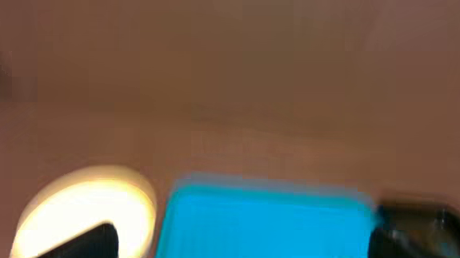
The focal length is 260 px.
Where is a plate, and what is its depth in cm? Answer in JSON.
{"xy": [82, 212], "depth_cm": 42.1}
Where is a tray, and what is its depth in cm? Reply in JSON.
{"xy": [266, 239], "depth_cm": 45.3}
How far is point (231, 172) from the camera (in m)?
0.569
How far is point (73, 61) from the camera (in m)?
0.587
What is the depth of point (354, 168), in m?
0.663
